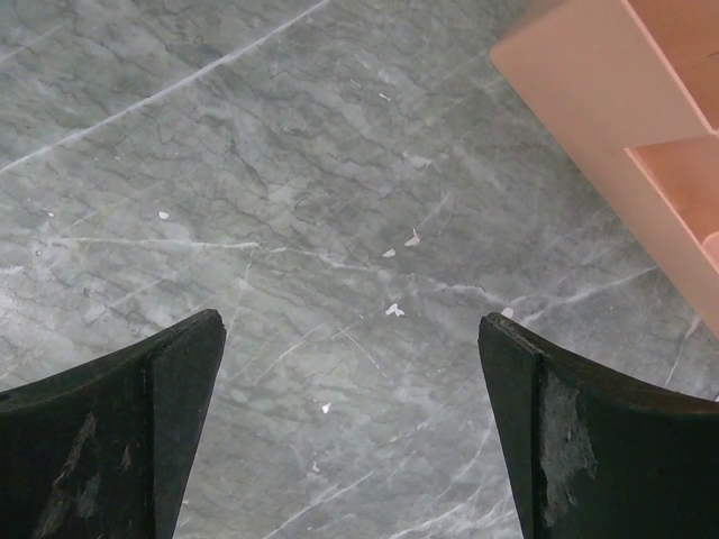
Query: Determine the left-right offset of the peach slotted file organizer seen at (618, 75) from the fingertips. Measure in inches.
Result: right: 4.5
Query: Ignoring left-right and up-down, how far ahead of the fingers along the gripper's axis is the peach slotted file organizer? Measure in inches.
Result: 4.2
